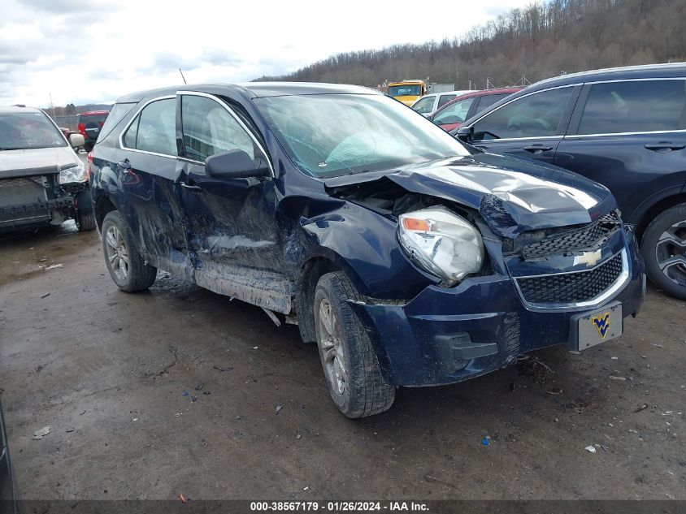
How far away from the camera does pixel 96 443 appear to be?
119 inches

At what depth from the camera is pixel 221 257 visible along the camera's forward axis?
3997 mm

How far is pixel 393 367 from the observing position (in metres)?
2.62

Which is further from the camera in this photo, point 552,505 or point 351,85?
point 351,85

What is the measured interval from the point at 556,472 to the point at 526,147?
134 inches

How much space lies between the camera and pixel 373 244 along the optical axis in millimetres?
2656

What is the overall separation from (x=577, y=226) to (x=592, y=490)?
121 centimetres

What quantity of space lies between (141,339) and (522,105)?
13.5 feet

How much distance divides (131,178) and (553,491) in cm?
404

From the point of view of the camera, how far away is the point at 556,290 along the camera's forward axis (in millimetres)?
2622

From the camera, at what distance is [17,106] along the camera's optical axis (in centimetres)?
933

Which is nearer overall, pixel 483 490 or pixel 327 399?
pixel 483 490

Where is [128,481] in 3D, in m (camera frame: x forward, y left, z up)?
(2.67, 1.03, -1.08)

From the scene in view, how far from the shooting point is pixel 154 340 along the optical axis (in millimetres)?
4353

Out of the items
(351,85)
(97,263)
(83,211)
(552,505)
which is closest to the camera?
(552,505)

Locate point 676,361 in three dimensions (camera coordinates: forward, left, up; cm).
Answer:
(351, -211, -66)

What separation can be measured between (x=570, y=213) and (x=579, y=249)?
19 cm

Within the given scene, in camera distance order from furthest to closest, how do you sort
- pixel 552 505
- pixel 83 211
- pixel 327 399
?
1. pixel 83 211
2. pixel 327 399
3. pixel 552 505

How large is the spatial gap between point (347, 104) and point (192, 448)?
98.3 inches

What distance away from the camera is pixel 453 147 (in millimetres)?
3931

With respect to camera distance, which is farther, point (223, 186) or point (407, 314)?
point (223, 186)

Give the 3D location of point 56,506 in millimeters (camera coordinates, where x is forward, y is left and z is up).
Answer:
(2536, 1309, -1140)

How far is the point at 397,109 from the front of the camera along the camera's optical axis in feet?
14.1
